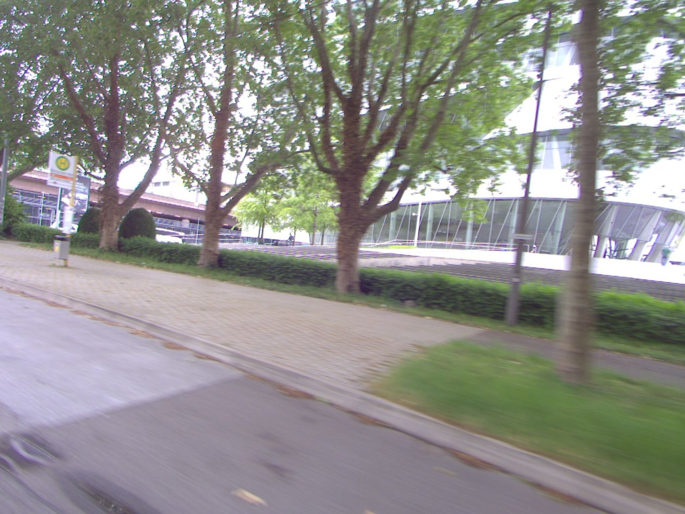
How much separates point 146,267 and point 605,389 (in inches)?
678

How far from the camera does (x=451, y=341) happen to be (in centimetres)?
764

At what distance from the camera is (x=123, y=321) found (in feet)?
22.5

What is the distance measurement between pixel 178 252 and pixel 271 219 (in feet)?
90.6

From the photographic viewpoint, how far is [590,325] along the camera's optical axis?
5652 millimetres

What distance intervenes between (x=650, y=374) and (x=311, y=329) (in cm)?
626

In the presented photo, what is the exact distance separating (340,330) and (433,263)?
20809mm

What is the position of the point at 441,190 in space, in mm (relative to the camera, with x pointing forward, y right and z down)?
(16551, 3783, -2437)

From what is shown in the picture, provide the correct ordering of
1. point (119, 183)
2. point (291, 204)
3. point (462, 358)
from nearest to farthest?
point (462, 358) < point (119, 183) < point (291, 204)

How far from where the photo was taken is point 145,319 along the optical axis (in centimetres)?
684

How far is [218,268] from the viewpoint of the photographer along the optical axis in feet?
60.3

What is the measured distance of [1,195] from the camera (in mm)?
26474

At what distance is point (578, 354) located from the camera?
5.65 m

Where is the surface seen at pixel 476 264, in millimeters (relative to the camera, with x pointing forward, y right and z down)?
(25883, 7996, 483)

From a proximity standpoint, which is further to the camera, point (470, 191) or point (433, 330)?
point (470, 191)

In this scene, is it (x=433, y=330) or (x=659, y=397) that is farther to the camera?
(x=433, y=330)

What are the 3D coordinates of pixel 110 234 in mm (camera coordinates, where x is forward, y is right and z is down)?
(21256, -12046, -1102)

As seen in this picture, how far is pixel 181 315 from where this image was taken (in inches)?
292

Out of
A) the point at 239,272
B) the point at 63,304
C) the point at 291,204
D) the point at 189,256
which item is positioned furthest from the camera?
the point at 291,204

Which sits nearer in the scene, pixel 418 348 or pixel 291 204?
pixel 418 348

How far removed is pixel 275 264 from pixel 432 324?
27.3ft

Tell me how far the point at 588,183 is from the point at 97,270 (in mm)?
14056

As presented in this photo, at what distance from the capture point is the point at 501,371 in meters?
5.77
